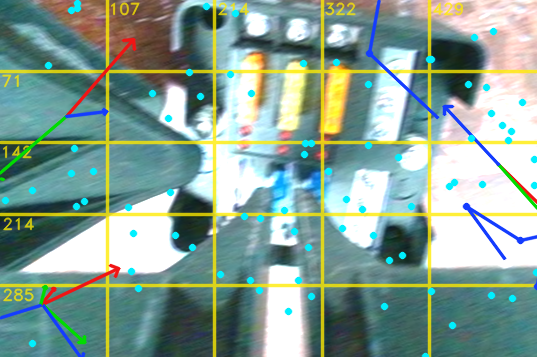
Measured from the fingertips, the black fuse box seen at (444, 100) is 6.5cm away.
